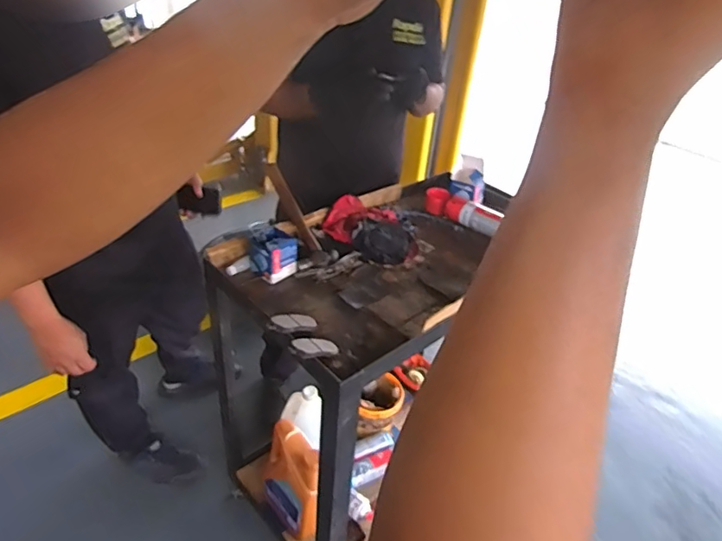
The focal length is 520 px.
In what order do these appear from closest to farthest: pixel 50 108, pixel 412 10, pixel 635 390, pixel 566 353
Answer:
pixel 566 353 → pixel 50 108 → pixel 412 10 → pixel 635 390

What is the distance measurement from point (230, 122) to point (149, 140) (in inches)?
1.84

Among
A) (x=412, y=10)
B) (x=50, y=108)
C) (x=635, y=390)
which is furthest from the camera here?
(x=635, y=390)

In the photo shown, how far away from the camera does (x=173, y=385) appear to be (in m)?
1.777

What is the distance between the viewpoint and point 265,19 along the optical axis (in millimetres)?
268

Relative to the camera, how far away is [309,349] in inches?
34.88

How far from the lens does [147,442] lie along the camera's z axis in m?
1.502

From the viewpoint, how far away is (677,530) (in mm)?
1532

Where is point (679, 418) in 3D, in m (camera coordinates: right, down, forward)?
(1.101, 0.513, 1.799)

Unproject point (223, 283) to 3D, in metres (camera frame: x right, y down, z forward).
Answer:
(-0.286, 0.026, 1.098)

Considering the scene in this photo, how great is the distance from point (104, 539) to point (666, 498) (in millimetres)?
1652

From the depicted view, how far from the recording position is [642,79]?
17.7 cm

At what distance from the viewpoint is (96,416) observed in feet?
4.391

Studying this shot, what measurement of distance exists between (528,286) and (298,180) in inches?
46.54

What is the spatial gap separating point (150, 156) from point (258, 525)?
1317mm

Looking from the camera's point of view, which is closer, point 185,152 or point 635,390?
point 185,152

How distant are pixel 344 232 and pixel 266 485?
2.326 ft

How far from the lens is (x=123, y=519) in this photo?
148.3 cm

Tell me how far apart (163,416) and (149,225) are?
78.4cm

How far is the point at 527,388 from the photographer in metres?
0.201

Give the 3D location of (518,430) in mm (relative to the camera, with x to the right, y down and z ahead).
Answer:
(61, 62, 201)

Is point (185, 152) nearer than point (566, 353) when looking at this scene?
No

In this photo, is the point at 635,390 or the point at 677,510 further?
the point at 635,390
